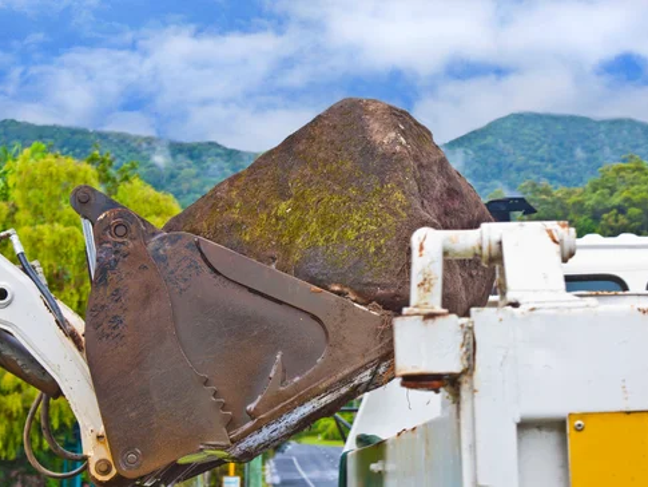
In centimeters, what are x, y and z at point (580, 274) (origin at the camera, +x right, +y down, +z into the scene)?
(95, 12, 409)

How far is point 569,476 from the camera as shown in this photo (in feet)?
5.60

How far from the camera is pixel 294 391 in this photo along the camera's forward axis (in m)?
2.51

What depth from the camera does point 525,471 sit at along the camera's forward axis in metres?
1.74

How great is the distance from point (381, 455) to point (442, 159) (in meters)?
0.87

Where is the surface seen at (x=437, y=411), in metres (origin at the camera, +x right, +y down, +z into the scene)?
(0.28, 0.42, 2.74)

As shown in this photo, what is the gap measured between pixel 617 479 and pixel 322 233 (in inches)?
47.8

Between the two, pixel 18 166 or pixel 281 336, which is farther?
pixel 18 166

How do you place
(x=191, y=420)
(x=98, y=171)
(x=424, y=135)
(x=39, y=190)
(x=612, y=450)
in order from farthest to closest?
(x=98, y=171)
(x=39, y=190)
(x=424, y=135)
(x=191, y=420)
(x=612, y=450)

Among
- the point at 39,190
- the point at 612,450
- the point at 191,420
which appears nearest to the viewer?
the point at 612,450

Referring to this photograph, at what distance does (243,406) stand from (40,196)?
14027 millimetres

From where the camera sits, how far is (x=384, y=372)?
2660 mm

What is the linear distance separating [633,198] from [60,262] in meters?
37.0

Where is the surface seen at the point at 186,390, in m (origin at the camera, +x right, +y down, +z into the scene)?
(-0.32, 0.33, 2.55)

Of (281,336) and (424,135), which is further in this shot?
(424,135)

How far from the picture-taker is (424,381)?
5.86 ft

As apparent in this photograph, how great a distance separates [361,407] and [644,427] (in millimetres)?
2607

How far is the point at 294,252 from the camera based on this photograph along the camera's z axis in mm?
2725

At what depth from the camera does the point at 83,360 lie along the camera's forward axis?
291 cm

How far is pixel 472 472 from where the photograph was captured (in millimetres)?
1761

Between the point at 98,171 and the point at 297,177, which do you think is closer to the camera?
the point at 297,177

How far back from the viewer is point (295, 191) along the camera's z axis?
2856mm

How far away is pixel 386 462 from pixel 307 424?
26 centimetres
